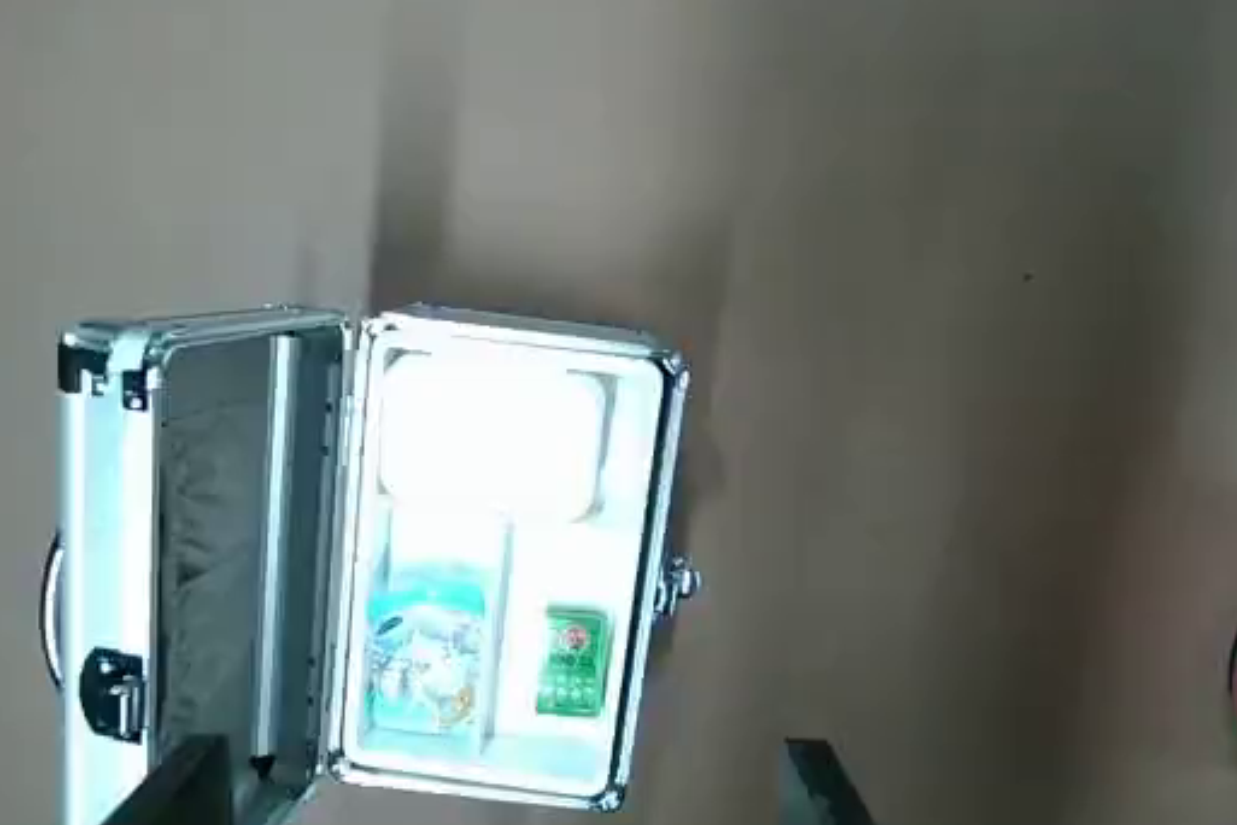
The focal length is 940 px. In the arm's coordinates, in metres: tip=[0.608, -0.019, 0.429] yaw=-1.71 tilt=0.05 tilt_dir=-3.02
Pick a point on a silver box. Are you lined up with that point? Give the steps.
Silver box: pixel (367, 551)
Spot straight below the gripper: (547, 440)
Error right in the picture ≈ -0.094 m
Error up in the picture ≈ -0.058 m
Picture right, in the arm's axes = (cos(yaw), sin(yaw)) = (cos(-1.71), sin(-1.71)) = (-0.139, -0.990)
Picture up, in the arm's axes = (-sin(yaw), cos(yaw)) = (0.990, -0.139)
Move = error right × picture right + error up × picture up = -0.094 × (-0.139, -0.990) + (-0.058) × (0.990, -0.139) = (-0.044, 0.101) m
Target = tip + move = (0.608, -0.019) + (-0.044, 0.101) = (0.564, 0.082) m
Length of the move = √((-0.044)² + 0.101²) = 0.110 m
Lined up (within 0.02 m)? 0.110 ≥ 0.02, so no
